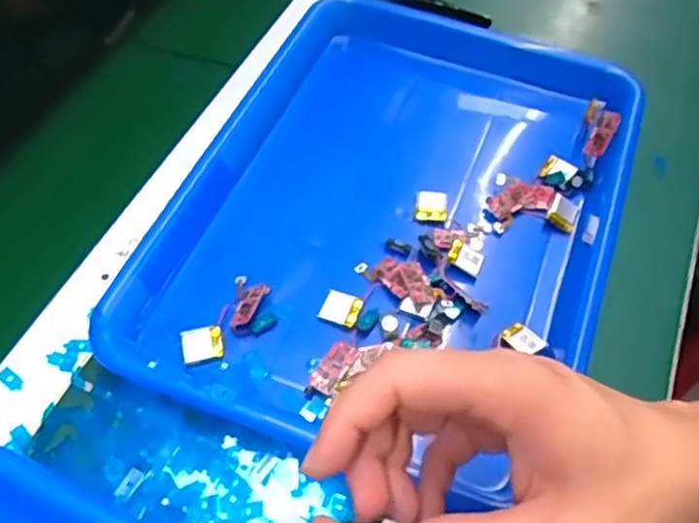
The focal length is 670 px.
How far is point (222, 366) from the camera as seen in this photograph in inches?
14.41

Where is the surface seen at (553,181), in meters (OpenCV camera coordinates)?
(0.133, -0.052, 0.437)

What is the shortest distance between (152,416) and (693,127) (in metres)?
0.415

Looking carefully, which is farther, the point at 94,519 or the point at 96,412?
the point at 96,412

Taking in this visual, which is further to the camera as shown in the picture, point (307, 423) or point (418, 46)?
point (418, 46)

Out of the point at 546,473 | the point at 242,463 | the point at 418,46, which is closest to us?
the point at 546,473

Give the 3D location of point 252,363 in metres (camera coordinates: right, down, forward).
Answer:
(-0.053, 0.055, 0.368)

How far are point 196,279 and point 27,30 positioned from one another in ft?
3.028

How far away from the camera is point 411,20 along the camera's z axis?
49.6cm

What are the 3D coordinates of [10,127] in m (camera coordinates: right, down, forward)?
(-0.402, -0.159, 0.804)

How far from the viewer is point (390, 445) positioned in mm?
247

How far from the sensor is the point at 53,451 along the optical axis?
0.344 meters

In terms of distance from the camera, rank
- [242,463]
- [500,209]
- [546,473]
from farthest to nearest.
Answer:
[500,209] > [242,463] > [546,473]

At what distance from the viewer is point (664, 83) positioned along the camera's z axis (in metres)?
0.506

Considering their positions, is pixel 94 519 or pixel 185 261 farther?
pixel 185 261

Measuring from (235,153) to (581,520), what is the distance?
0.299m

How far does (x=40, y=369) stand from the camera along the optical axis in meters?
0.367

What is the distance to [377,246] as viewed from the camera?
1.347 feet

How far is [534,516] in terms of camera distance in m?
0.216

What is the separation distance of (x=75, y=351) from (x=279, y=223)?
0.138m

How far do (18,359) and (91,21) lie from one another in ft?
3.189

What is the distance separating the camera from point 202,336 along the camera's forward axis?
0.369 metres

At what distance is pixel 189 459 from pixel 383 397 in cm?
16.1
